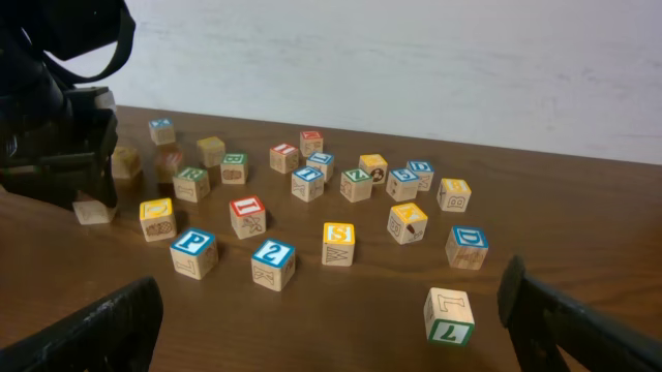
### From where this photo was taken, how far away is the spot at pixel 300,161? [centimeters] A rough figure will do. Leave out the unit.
51

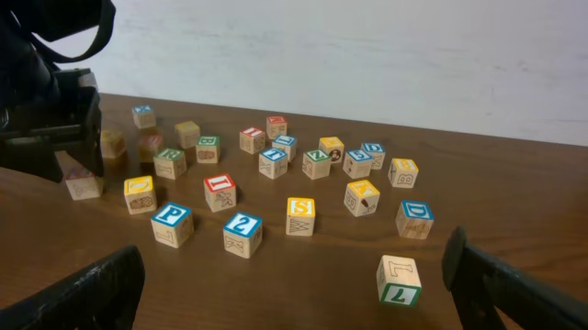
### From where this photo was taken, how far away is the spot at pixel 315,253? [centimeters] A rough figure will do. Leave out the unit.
31

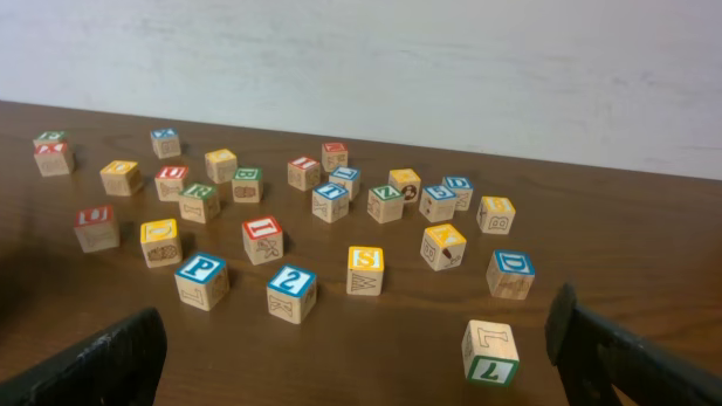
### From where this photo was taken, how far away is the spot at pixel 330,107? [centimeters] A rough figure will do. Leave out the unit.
60

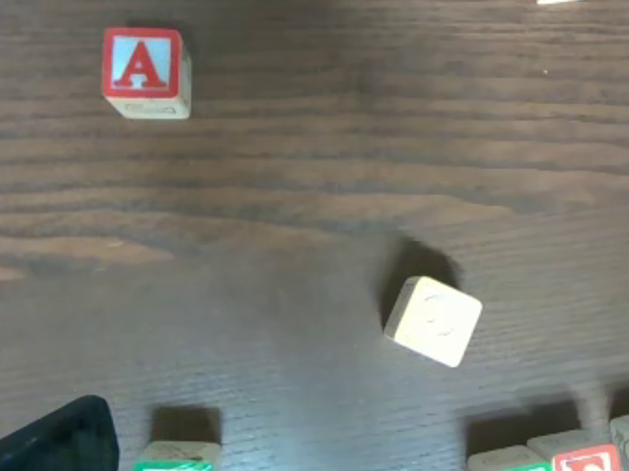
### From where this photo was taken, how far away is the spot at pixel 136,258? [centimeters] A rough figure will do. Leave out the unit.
28

